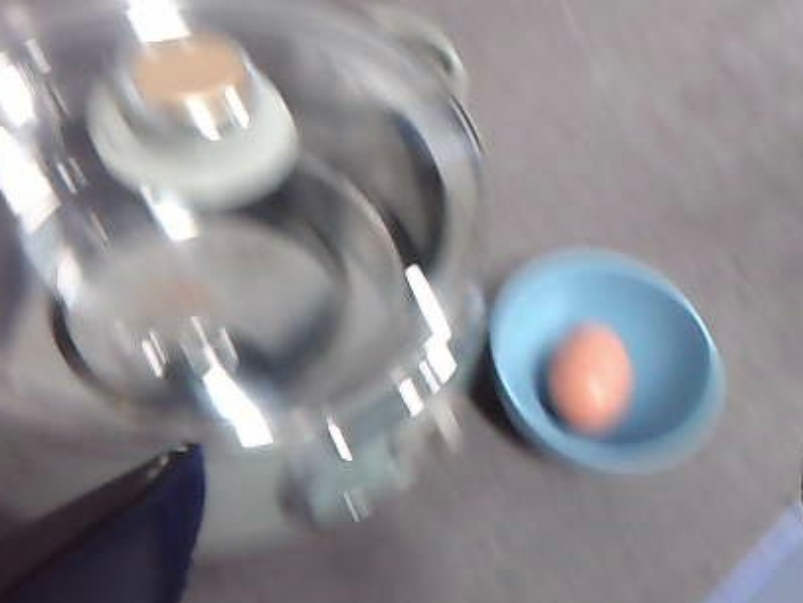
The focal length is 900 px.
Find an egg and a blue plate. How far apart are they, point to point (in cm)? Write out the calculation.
Egg: at (588, 372), depth ≈ 46.0 cm
Blue plate: at (566, 289), depth ≈ 48.3 cm
Offset across the image ≈ 4.4 cm
Depth offset = 48.3 − 46.0 = 2.3 cm
Distance = √(offset across the image² + depth offset²) = √(4.4² + 2.3²) = 5.0 cm
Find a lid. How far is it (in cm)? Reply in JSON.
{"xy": [175, 196], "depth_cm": 33.7}
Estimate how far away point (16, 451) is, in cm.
31.1
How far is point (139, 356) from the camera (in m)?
0.431
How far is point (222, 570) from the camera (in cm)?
41.3
